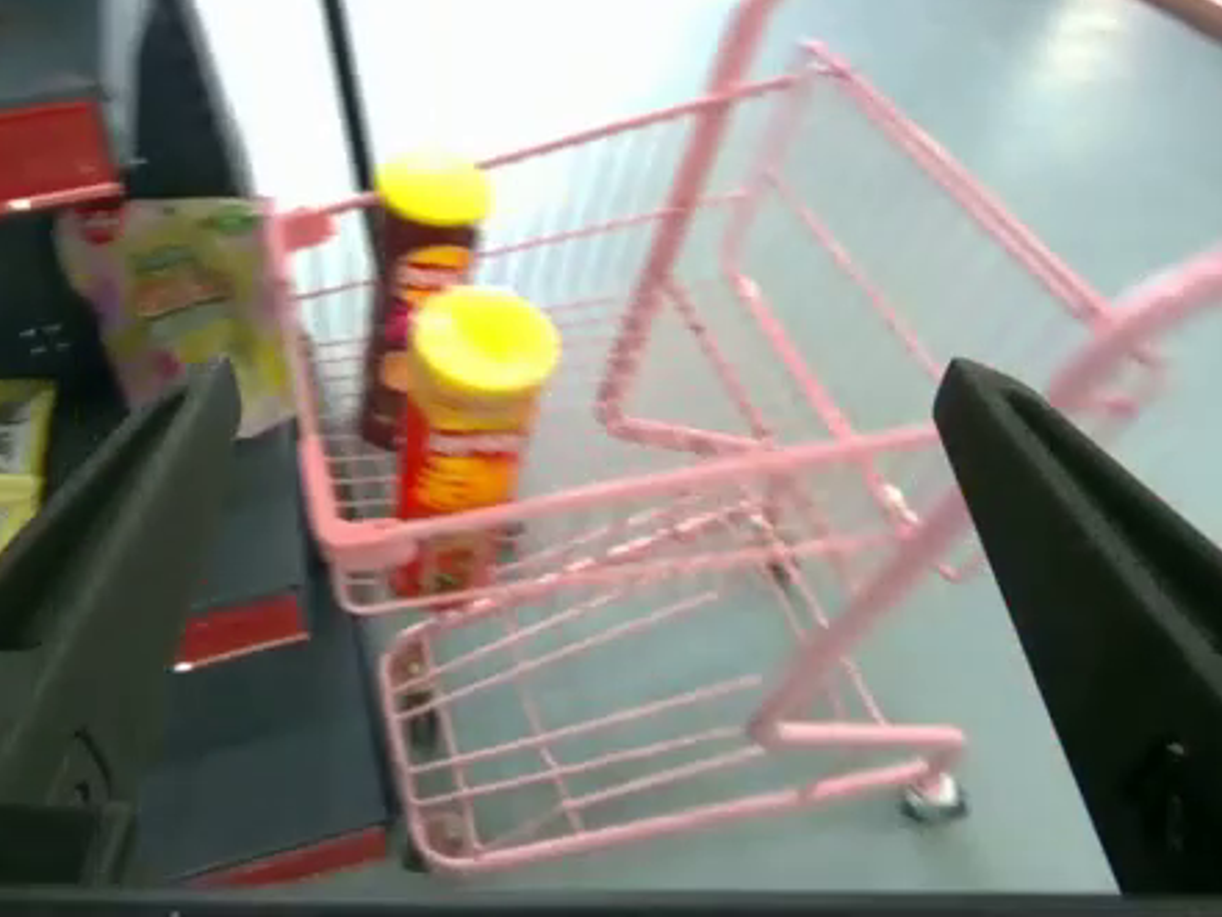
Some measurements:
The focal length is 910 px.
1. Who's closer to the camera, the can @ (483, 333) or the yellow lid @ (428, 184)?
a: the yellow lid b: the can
b
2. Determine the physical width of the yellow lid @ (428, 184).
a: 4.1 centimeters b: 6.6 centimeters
b
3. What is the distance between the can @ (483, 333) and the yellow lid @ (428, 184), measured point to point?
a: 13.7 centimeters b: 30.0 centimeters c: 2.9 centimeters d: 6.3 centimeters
a
